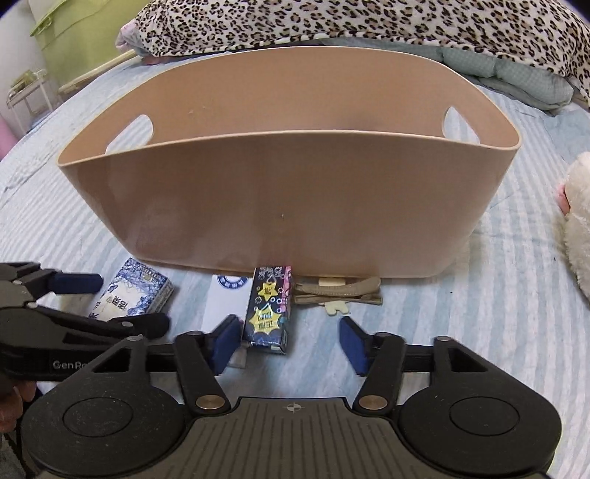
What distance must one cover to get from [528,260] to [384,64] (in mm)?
231

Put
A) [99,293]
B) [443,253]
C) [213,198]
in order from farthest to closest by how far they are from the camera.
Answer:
1. [99,293]
2. [443,253]
3. [213,198]

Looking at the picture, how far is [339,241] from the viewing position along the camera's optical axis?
14.8cm

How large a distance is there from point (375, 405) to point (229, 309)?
126mm

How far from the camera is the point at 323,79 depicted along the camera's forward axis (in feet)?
0.78

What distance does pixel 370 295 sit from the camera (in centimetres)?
17.6

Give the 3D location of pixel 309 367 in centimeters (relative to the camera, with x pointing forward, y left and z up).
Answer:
(15.9, -1.0, -6.6)

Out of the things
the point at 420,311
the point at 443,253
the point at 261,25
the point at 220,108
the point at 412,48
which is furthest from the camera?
the point at 261,25

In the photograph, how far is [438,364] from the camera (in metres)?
0.07

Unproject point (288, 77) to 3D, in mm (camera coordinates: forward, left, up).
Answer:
(242, 5, 188)

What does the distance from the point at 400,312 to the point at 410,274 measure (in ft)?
0.09

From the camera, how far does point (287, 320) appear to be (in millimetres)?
157

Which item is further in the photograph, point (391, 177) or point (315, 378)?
point (315, 378)

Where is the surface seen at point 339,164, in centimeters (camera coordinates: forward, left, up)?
(10.4, -1.8, 3.8)

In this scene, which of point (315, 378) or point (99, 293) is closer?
point (315, 378)

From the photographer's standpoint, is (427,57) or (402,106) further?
(427,57)

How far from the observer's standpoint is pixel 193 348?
8.3cm

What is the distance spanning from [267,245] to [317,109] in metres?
0.19

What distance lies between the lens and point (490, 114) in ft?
0.41

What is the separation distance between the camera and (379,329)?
0.17 meters

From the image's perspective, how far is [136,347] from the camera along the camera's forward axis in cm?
7.9

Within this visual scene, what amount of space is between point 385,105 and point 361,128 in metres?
0.04

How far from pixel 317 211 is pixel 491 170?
0.283 ft
